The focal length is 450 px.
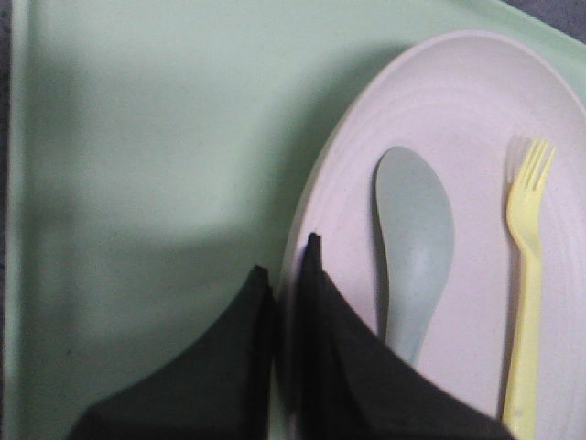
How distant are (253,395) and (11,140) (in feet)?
0.269

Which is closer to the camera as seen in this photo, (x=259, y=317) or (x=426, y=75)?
(x=259, y=317)

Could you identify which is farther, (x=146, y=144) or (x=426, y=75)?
(x=426, y=75)

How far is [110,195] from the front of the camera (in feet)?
0.410

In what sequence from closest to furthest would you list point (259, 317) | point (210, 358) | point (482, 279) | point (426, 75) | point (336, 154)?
point (210, 358)
point (259, 317)
point (336, 154)
point (426, 75)
point (482, 279)

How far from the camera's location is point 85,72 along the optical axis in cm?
12.5

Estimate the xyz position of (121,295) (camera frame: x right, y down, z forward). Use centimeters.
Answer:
(-4.7, 2.6, 12.3)

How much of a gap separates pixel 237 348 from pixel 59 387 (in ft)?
0.196

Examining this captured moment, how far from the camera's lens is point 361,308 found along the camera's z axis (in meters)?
0.162

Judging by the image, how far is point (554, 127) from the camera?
0.725 feet

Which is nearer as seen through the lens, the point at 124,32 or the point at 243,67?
the point at 124,32

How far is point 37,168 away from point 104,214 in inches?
0.79

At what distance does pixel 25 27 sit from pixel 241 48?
66 millimetres

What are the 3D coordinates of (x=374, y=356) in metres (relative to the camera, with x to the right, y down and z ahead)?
(0.014, 0.027, 0.079)

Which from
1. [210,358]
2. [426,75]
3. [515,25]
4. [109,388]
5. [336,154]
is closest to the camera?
[210,358]

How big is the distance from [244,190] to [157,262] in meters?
0.037

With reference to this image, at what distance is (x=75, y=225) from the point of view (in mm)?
119

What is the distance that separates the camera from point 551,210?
0.233 meters

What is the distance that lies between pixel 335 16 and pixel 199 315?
0.129 meters

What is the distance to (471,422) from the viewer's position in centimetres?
6.1

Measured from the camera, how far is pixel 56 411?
11.0 cm

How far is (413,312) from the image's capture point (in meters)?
0.170

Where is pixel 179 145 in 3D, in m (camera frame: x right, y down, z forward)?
(-0.035, -0.017, 0.139)
